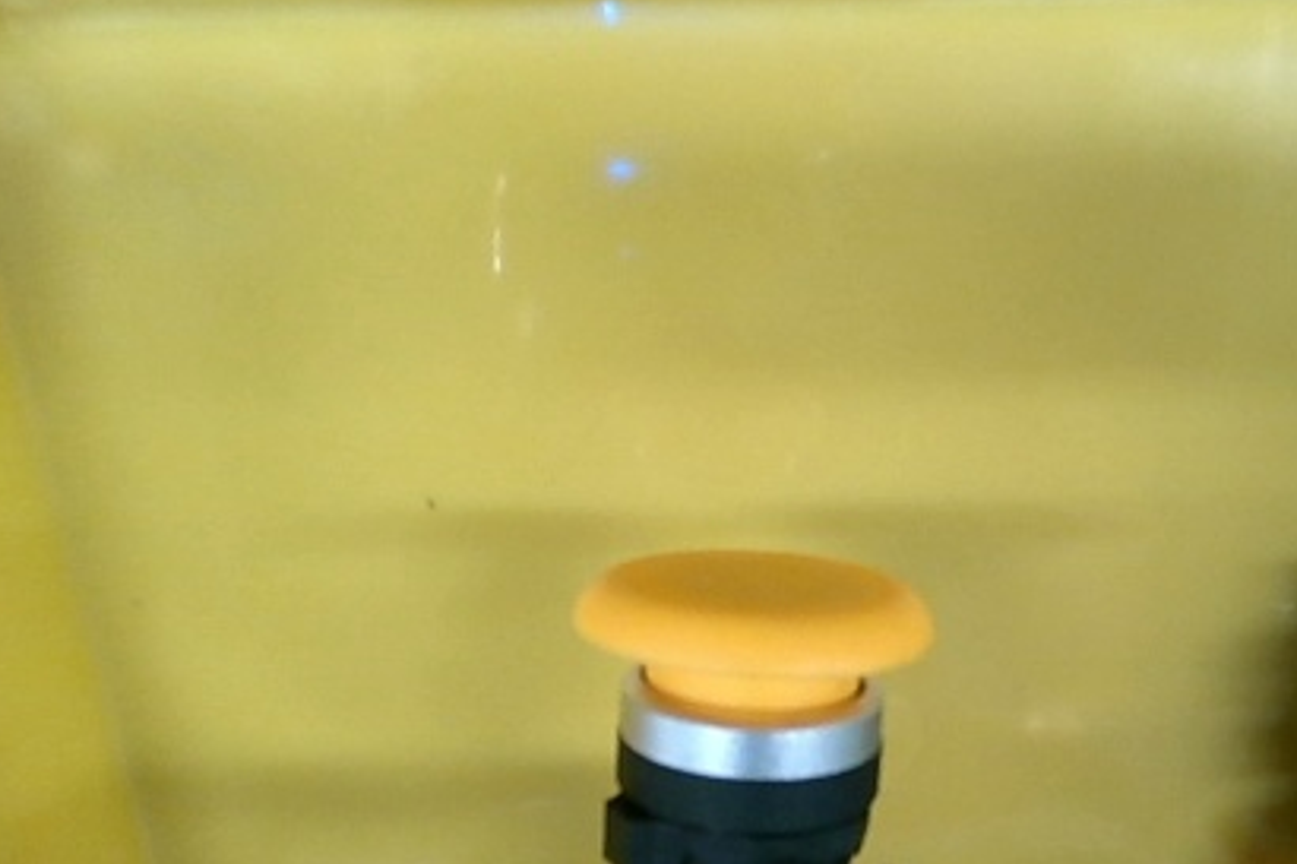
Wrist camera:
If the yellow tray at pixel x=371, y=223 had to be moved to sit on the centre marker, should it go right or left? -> right
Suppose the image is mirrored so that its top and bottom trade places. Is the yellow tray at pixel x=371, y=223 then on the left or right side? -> left
